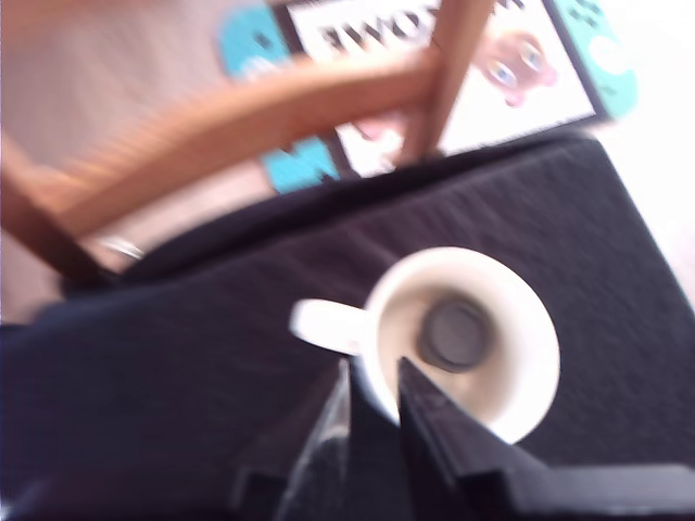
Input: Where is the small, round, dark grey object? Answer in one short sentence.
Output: It is inside the white cup.
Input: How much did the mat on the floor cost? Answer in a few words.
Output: Can't tell from the photo.
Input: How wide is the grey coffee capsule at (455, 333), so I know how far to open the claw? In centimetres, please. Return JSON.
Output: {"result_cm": 3.4}
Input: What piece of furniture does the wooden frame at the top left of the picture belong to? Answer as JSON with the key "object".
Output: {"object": "chair"}
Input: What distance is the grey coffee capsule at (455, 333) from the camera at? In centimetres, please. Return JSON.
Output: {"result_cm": 23.6}
